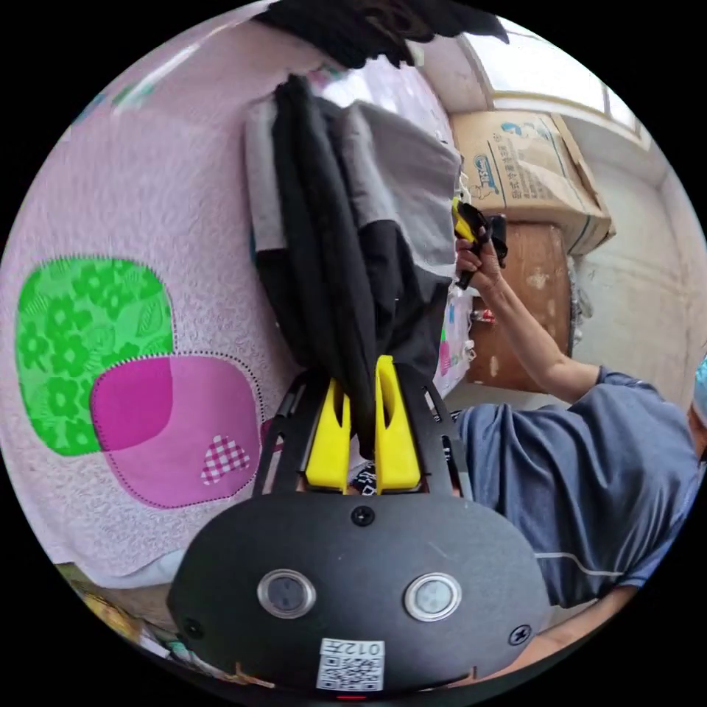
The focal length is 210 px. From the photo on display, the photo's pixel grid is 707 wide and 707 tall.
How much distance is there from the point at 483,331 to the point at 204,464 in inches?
50.72

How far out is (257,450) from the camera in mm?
165

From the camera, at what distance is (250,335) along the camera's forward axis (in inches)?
6.11

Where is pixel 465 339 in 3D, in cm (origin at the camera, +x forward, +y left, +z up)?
(100.5, -57.5, 10.4)

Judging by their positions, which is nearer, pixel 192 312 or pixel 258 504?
pixel 258 504

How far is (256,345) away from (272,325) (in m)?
0.023

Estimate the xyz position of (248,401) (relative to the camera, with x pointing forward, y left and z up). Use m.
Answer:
(0.157, 0.090, -0.035)

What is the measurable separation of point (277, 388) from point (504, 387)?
1.269 metres

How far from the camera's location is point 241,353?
0.150 meters

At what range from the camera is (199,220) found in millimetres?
105

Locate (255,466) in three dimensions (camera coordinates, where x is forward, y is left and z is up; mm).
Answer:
(163, 94, -100)

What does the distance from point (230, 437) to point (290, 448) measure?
0.368ft

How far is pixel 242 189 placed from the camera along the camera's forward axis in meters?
0.123

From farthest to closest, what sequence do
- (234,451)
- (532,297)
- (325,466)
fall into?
(532,297) → (234,451) → (325,466)

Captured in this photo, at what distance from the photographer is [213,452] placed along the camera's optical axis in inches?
5.15

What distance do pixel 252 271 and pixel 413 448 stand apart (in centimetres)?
16.9

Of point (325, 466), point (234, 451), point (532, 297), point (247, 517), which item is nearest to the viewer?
point (247, 517)

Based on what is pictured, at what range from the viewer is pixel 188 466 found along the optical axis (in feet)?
0.374

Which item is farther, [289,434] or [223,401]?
[223,401]

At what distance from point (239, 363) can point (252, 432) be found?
0.204 feet

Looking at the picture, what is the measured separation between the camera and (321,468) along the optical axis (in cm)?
6.4

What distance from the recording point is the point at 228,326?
140 mm

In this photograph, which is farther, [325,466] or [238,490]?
[238,490]
